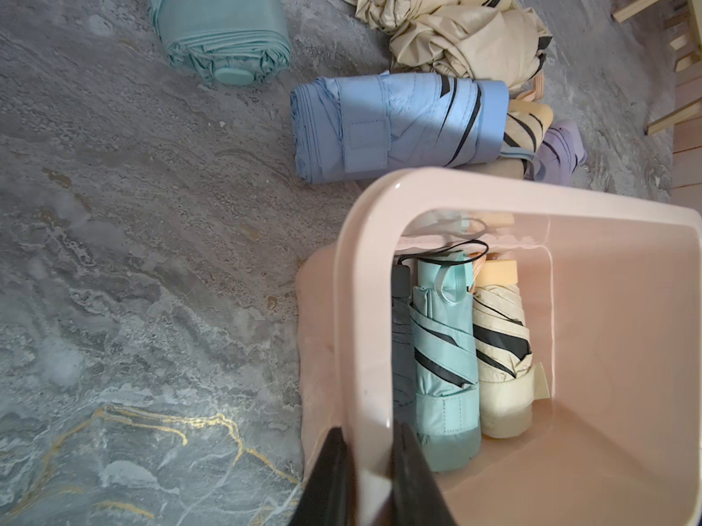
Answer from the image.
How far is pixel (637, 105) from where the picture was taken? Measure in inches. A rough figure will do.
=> 18 in.
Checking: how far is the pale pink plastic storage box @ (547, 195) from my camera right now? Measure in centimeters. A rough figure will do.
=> 11 cm.
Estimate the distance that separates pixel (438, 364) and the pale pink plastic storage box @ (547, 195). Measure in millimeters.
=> 128 mm.
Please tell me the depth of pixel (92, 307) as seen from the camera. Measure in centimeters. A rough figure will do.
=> 17 cm.
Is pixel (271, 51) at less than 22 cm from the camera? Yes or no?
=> Yes.
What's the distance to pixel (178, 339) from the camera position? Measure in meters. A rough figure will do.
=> 0.18 m.
